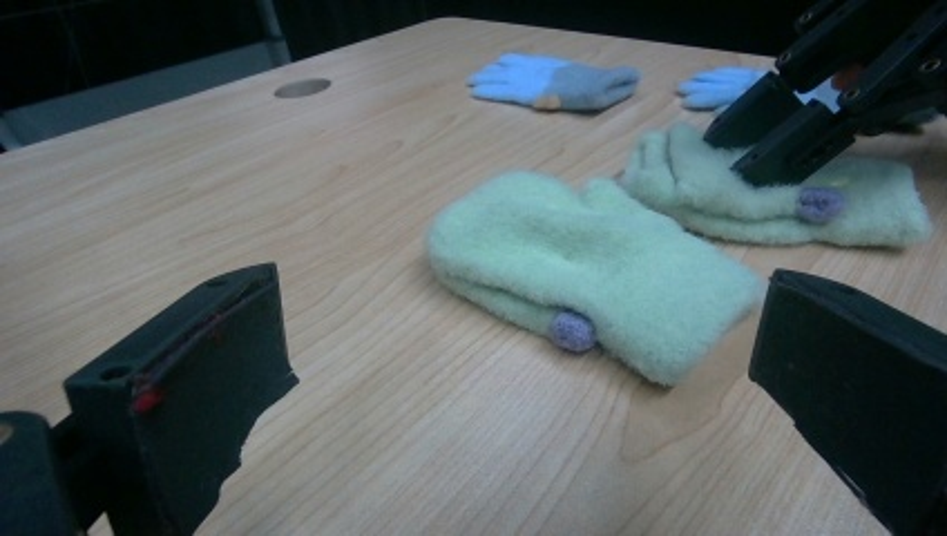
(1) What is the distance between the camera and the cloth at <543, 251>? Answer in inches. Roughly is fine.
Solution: Approximately 7 in
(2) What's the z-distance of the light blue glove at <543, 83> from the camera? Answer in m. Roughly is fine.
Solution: Approximately 0.34 m
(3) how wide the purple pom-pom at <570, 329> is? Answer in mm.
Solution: Approximately 14 mm
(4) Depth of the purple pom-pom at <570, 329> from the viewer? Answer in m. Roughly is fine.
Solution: Approximately 0.16 m
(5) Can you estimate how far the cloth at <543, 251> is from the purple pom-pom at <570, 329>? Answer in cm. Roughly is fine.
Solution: Approximately 3 cm
